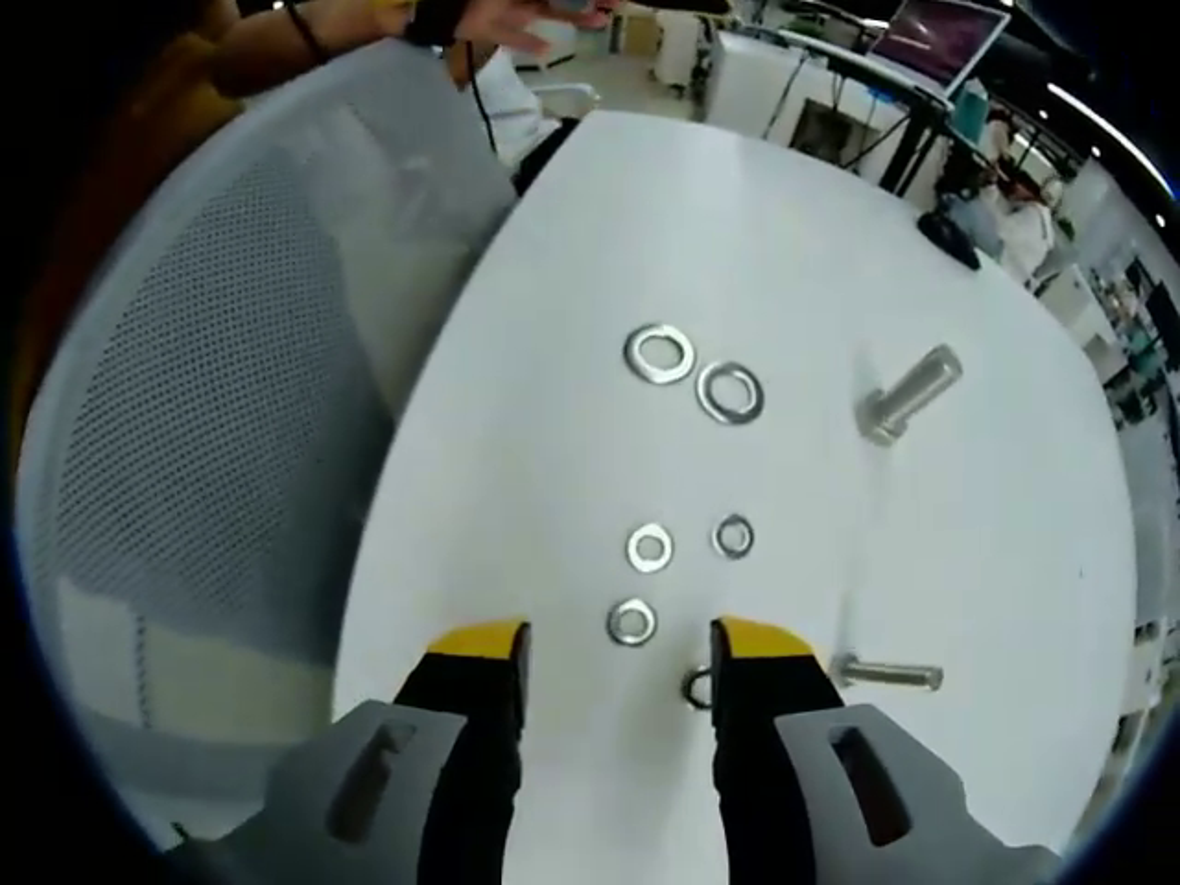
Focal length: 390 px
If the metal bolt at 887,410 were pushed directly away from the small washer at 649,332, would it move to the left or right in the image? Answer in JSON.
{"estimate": "right"}
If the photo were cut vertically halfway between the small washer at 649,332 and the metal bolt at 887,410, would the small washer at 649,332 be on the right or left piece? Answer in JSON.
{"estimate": "left"}
